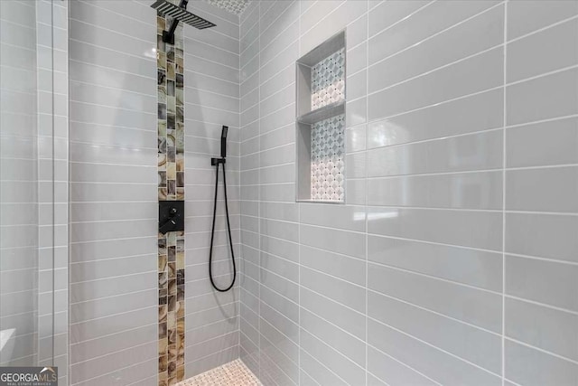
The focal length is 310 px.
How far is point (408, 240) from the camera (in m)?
0.891
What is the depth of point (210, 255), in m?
1.615
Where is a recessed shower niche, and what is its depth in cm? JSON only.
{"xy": [321, 123], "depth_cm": 128.7}
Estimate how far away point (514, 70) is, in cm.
71.3
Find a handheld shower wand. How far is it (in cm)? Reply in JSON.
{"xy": [228, 225], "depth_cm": 168.5}
